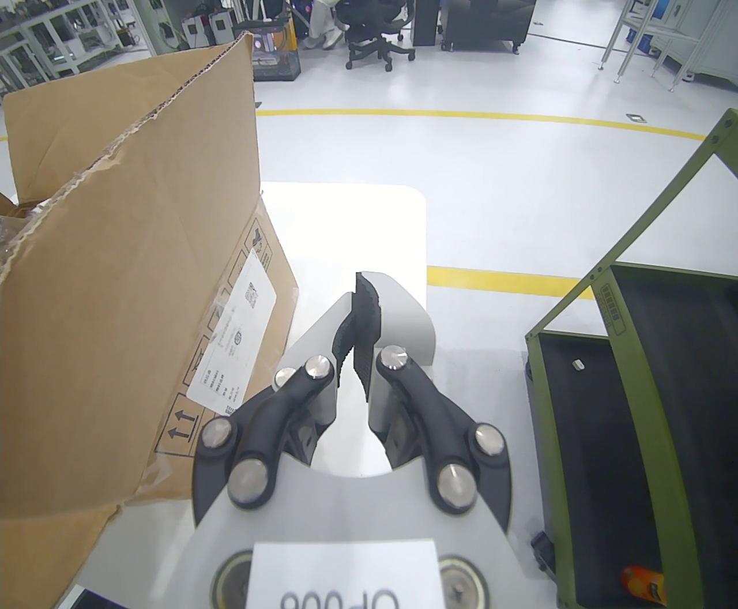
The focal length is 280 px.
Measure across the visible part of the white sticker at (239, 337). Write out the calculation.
True span ≈ 12.8 cm
Endpoints: (209, 408), (266, 275)
Span in the image = √((266 - 209)² + (408 - 275)²) = 145 px
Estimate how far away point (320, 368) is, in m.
0.090
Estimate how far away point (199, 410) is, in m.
0.189
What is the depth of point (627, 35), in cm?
273.8
